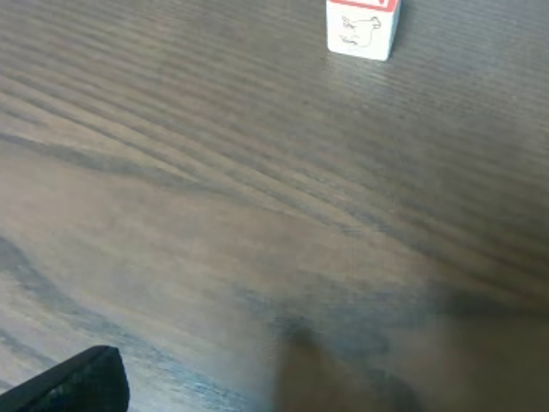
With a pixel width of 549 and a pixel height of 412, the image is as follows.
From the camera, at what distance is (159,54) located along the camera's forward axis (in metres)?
0.250

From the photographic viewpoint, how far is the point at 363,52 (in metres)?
0.232

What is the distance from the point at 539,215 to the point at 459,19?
0.371 ft

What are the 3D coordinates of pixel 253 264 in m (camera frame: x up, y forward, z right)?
(-0.023, 0.197, -0.007)

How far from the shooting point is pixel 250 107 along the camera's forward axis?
230 mm

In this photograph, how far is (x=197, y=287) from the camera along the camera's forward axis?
0.195 metres

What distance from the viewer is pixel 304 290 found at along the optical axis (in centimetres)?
18.9

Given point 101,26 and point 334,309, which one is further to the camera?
point 101,26

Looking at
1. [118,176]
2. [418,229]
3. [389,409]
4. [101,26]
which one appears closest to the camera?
[389,409]

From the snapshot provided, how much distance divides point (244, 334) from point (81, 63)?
0.512 ft

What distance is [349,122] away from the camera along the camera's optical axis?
8.68 inches

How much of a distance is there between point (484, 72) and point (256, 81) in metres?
0.109

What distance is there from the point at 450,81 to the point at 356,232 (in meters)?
0.090

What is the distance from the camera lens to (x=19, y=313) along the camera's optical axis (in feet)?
0.654

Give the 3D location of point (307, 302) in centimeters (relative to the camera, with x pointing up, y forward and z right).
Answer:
(-3.6, 18.7, 1.3)

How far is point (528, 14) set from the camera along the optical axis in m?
0.238

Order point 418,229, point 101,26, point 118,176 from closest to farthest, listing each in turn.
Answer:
point 418,229 < point 118,176 < point 101,26

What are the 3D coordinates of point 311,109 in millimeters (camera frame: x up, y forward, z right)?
(44, 226, 18)

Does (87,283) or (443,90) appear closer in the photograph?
(87,283)

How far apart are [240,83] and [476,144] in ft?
0.369

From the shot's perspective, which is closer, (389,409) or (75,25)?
(389,409)

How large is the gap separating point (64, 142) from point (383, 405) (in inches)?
6.81

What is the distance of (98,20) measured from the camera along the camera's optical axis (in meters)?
0.264
